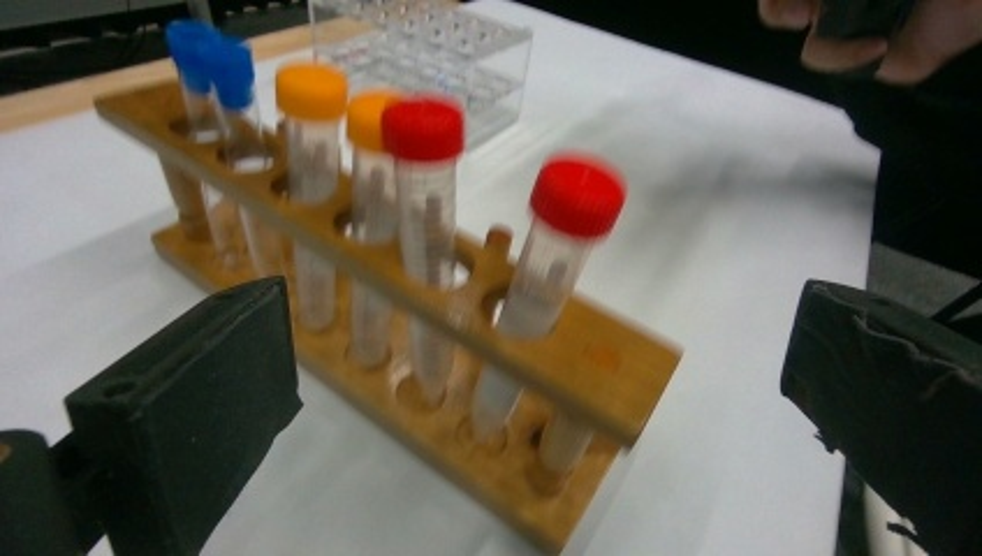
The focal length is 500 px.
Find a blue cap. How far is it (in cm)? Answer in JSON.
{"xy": [225, 52], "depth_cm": 16.5}
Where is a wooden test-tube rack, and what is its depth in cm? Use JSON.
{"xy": [594, 371], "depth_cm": 13.3}
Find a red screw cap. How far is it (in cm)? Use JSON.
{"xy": [424, 119], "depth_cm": 12.0}
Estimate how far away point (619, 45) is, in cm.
60.5
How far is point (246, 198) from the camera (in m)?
0.171
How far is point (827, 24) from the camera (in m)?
0.216
